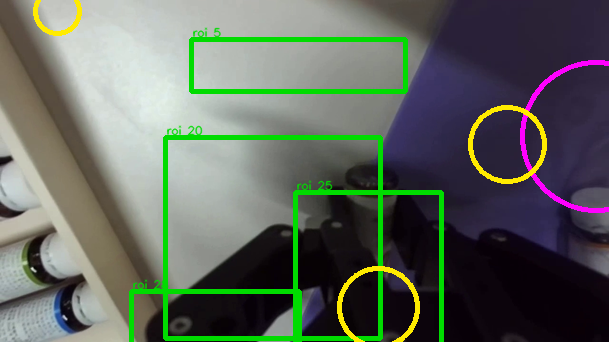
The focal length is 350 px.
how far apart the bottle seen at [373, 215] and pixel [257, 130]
About 6.6 centimetres.
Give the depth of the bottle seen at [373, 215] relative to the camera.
Roughly 15.2 centimetres from the viewpoint.
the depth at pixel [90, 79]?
Looks like 15.1 centimetres.
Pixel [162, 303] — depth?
Estimated at 19.5 centimetres.
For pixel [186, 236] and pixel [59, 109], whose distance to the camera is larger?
Pixel [186, 236], it's more distant.
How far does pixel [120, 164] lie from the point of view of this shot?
Somewhere near 16.5 centimetres.
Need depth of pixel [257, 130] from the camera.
I'd estimate 16.3 centimetres.
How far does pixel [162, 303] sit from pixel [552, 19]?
roughly 23.8 centimetres
